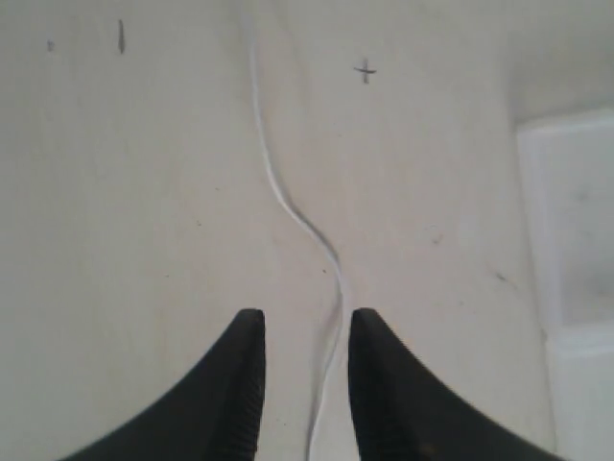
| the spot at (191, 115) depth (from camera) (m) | 0.218 |
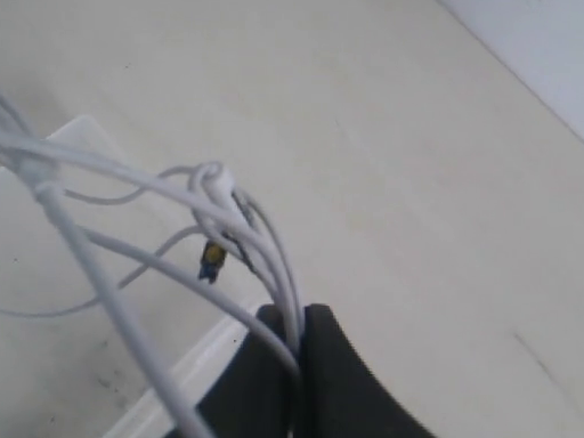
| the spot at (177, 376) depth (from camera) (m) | 0.208 |
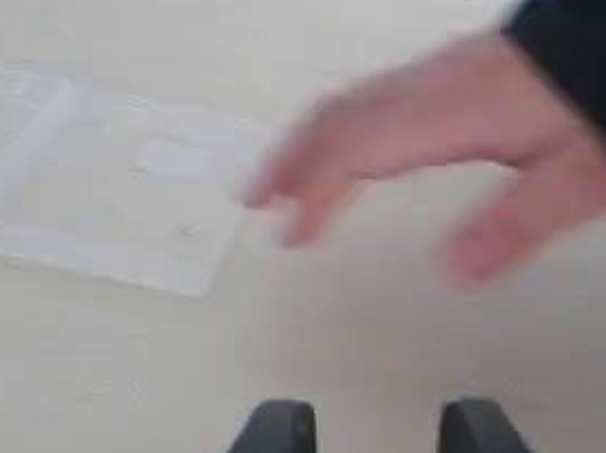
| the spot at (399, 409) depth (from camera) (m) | 0.386 |
